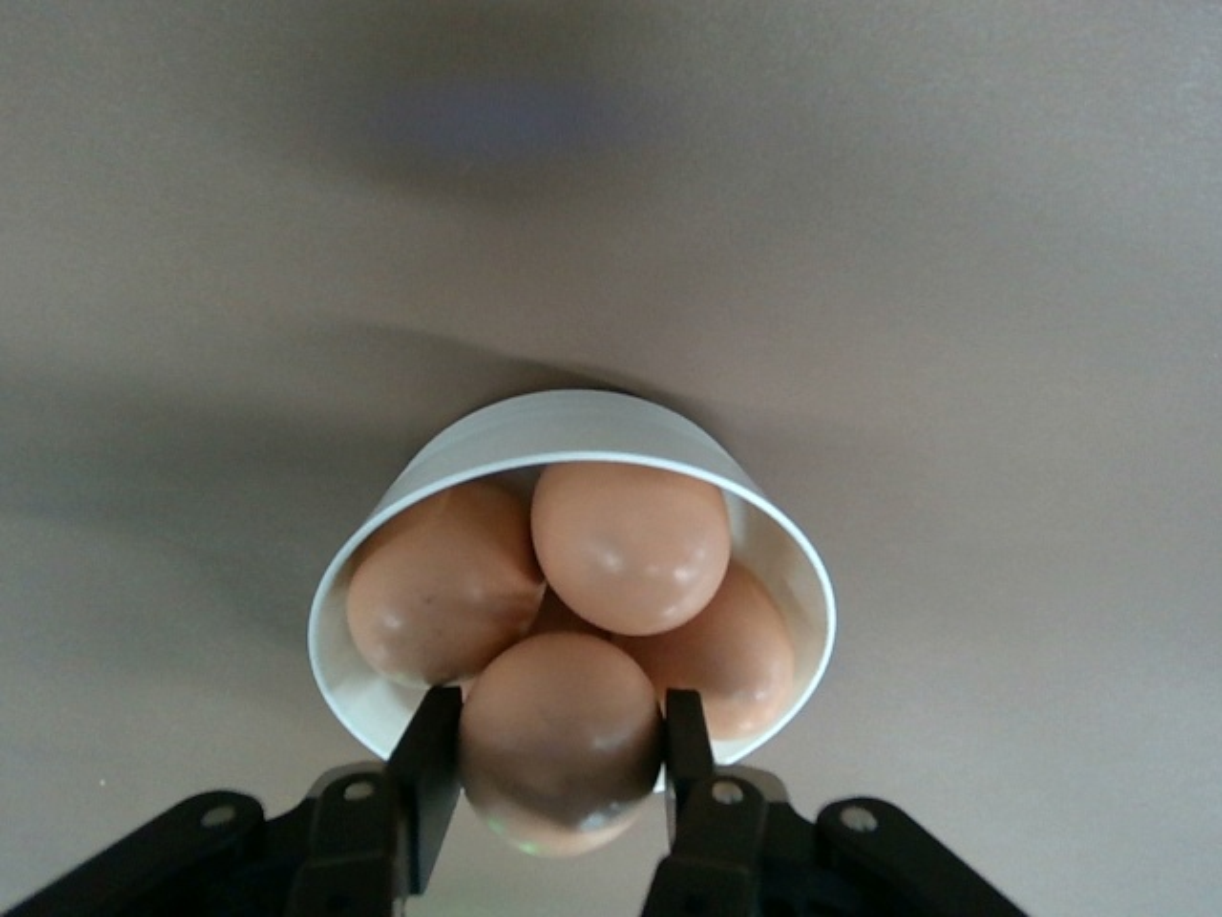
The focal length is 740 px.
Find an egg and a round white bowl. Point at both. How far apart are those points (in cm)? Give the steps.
Egg: pixel (558, 742), depth ≈ 13.1 cm
Round white bowl: pixel (575, 430), depth ≈ 15.0 cm
Difference in the image plane ≈ 5.6 cm
Depth difference = 15.0 - 13.1 = 1.9 cm
Straight-line distance = √(difference in the image plane² + depth difference²) = √(5.6² + 1.9²) = 5.9 cm
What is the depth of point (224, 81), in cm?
13.8
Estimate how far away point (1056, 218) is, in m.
0.167
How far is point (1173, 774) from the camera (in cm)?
31.8
